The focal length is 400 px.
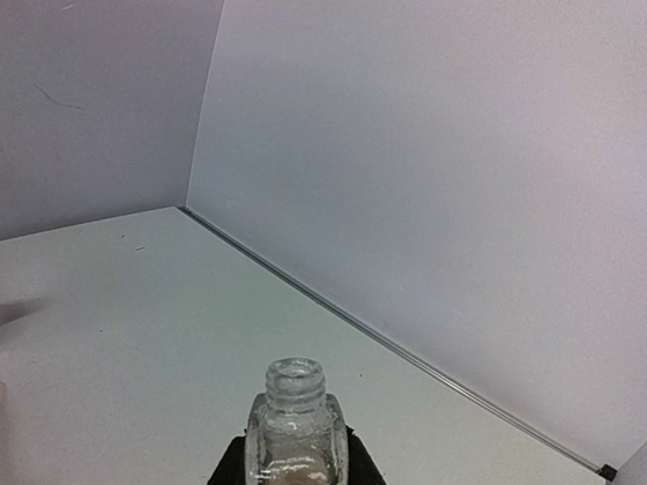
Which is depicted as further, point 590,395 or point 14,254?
point 14,254

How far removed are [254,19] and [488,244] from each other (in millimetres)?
667

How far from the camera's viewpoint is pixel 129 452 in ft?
1.184

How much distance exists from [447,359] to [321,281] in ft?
0.957

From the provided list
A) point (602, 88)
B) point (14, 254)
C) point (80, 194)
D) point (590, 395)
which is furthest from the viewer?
point (80, 194)

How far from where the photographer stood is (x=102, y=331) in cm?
51.0

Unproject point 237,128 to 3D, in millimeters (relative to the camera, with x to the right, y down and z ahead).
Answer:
(-192, -257, 860)

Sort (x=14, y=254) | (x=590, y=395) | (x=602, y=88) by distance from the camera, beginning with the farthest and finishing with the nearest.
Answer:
(x=14, y=254)
(x=590, y=395)
(x=602, y=88)

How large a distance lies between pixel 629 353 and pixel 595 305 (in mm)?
102

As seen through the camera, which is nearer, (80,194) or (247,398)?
(247,398)

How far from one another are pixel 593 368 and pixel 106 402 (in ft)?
2.307

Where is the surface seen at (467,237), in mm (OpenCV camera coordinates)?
(232, -9, 614)

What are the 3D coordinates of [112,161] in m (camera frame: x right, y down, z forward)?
(-0.466, -0.183, 0.787)

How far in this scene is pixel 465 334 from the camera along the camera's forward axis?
0.641m

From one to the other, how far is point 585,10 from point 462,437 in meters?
0.655

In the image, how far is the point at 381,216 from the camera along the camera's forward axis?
27.46 inches

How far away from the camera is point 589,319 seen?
0.514 m

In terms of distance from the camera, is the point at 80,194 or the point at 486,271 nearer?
the point at 486,271

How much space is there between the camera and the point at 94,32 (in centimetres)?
61.6

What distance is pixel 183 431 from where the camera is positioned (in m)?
0.413

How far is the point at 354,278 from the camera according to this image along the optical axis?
2.472 feet

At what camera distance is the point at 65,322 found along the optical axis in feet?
1.626

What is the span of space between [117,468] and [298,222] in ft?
1.879
